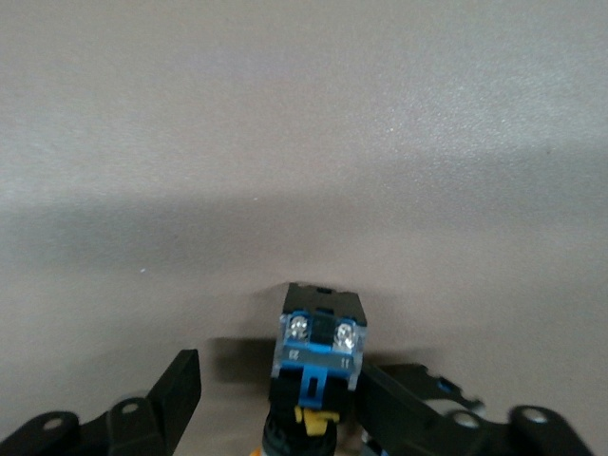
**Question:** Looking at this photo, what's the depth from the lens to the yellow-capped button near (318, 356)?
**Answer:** The yellow-capped button near (318, 356) appears at a camera distance of 11.9 cm.

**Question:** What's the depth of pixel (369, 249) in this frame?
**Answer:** Seen from the camera, pixel (369, 249) lies at a depth of 14.9 cm.

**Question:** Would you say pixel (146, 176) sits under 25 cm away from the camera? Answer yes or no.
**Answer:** Yes

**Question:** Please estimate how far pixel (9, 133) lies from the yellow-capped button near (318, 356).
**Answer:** Pixel (9, 133) and the yellow-capped button near (318, 356) sit about 15.0 cm from each other.

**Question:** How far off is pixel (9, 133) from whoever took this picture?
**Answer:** The distance from the camera to pixel (9, 133) comes out to 14.7 cm.

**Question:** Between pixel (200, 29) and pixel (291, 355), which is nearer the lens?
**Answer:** Between pixel (291, 355) and pixel (200, 29), the one that comes first in depth is pixel (291, 355).

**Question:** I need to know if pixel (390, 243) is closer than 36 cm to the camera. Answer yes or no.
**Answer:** Yes

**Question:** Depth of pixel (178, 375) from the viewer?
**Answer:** The distance from the camera to pixel (178, 375) is 13.2 cm.

